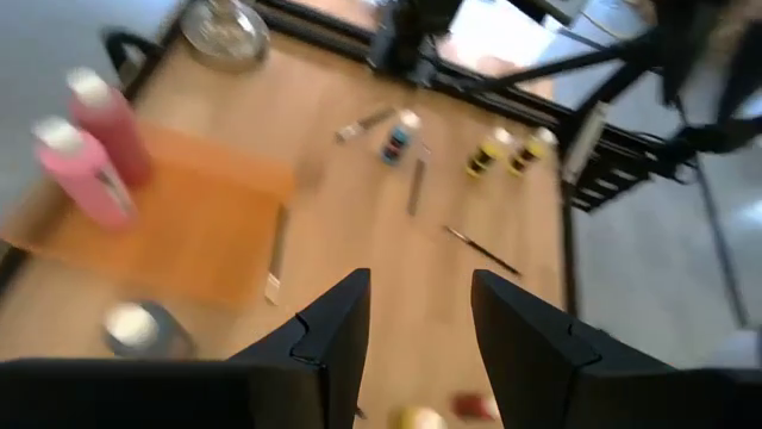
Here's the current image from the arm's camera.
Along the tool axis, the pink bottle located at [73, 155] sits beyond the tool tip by 26 cm.
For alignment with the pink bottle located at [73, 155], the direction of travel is left.
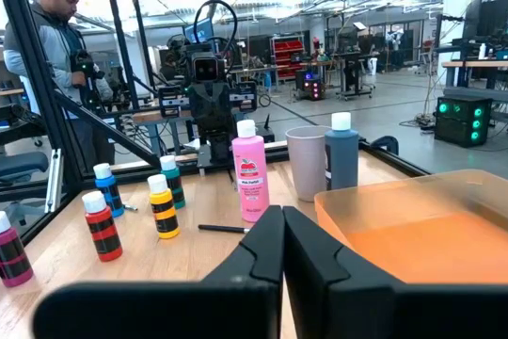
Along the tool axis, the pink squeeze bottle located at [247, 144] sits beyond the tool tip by 35 cm.
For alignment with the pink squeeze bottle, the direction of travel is left.
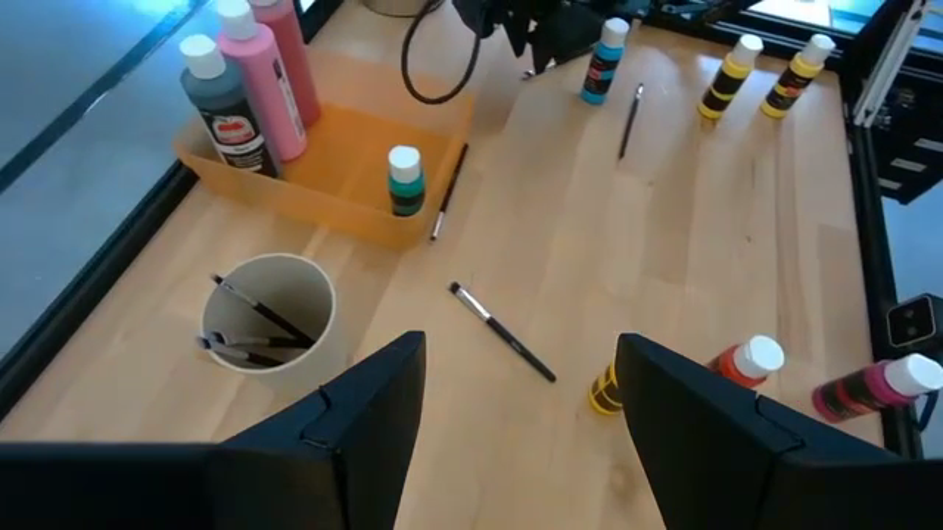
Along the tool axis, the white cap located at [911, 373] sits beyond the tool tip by 20 cm.
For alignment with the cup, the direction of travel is left.
